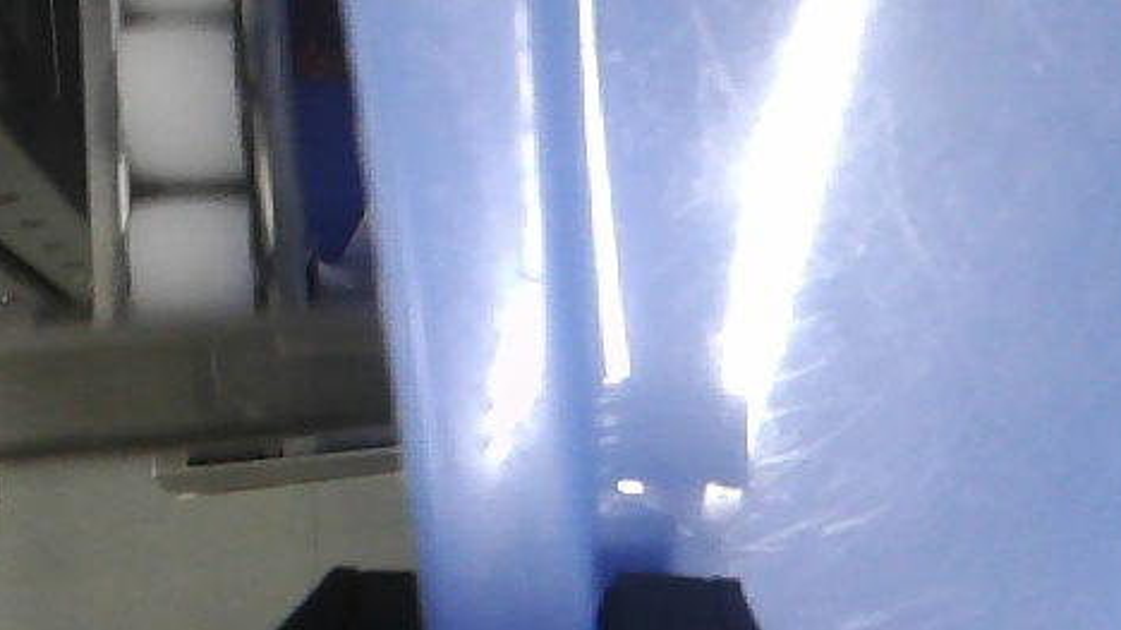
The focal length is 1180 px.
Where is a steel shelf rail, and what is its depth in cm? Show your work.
Position in the image: (58, 386)
Endpoints: (74, 324), (81, 453)
Apparent size = √((81 − 74)² + (453 − 324)²) = 129 px
Real size ≈ 2.8 cm
Distance = focal length × real size / apparent size = 1180 × 2.8 / 129 = 25.6 cm
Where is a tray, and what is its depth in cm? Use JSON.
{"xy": [1014, 362], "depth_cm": 15.0}
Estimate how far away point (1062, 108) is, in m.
0.14
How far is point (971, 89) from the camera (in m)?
0.14
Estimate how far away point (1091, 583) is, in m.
0.16
